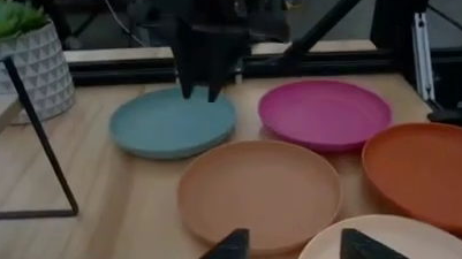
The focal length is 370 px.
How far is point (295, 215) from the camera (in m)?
0.412
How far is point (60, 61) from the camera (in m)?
0.576
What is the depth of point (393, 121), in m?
0.582
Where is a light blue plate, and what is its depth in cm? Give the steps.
Position in the image: (173, 123)
Edges: (110, 123), (235, 123)
Apparent size = 235 − 110 = 125 px
True size ≈ 18.4 cm
Distance = focal length × true size ÷ apparent size = 370 × 18.4 ÷ 125 = 54.5 cm
